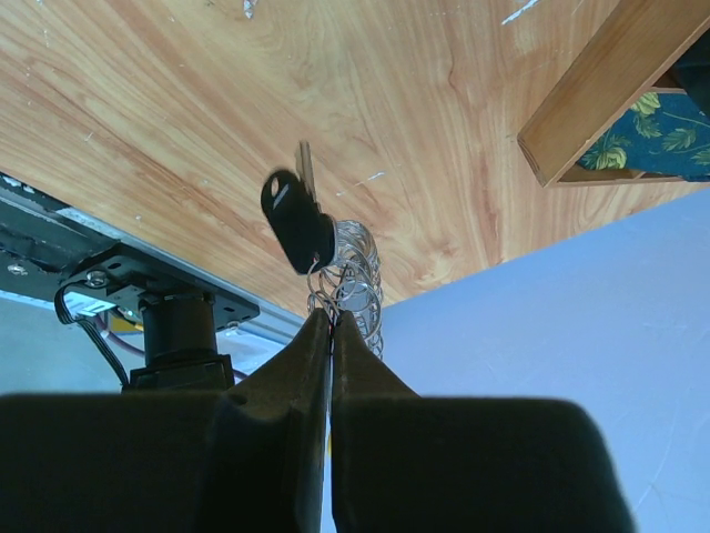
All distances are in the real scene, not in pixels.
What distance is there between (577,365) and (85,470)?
0.619m

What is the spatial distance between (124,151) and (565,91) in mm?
278

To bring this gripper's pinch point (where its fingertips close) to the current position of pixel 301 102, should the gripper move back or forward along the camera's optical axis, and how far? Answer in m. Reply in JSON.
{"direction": "forward", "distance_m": 0.100}

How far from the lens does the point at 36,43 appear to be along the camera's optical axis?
185mm

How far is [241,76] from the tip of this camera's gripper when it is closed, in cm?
14.8

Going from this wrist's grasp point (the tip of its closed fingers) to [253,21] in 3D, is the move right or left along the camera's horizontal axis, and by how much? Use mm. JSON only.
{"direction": "left", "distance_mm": 39}

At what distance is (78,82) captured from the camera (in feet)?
0.670

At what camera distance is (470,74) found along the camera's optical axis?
0.261 metres

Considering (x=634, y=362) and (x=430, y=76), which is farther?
(x=634, y=362)

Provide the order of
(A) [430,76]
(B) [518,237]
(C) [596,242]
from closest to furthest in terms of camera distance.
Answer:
(A) [430,76]
(B) [518,237]
(C) [596,242]

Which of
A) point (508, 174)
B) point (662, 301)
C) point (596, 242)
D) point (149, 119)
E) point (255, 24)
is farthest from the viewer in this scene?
point (596, 242)

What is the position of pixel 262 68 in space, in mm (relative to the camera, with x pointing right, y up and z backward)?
(-46, 101, -222)

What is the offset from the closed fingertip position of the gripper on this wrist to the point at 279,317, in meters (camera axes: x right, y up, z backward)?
(-0.085, -0.047, -0.396)

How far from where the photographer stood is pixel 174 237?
0.336m

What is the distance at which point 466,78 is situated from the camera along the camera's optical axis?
263mm

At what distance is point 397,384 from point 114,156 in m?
0.238

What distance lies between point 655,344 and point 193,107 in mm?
577

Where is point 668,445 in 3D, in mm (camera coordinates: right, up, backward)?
(367, -210, -494)

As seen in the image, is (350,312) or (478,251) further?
(478,251)

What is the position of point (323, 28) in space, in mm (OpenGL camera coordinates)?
(-14, 116, -211)

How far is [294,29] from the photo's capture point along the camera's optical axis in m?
0.208

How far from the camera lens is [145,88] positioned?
0.709ft

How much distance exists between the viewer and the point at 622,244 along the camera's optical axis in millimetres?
574

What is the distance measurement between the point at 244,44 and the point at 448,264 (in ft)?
1.231

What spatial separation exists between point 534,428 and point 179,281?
15.41 inches

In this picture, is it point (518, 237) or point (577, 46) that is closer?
point (577, 46)

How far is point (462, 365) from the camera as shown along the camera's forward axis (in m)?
0.607
